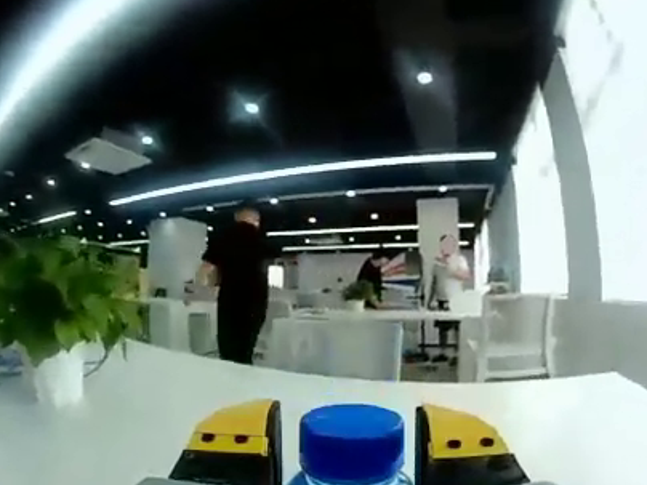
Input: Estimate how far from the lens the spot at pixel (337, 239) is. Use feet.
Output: Somewhere near 17.1 feet.
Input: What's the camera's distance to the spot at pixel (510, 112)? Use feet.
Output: The spot at pixel (510, 112) sits about 9.5 feet away.
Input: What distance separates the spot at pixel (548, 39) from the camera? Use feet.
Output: I'd estimate 6.0 feet.
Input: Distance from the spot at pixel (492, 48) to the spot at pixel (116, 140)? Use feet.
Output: Around 12.8 feet, point to point.
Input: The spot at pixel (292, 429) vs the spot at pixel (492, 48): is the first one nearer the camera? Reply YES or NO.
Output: YES
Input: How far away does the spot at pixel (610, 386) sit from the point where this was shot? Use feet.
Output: It's about 1.6 feet away.
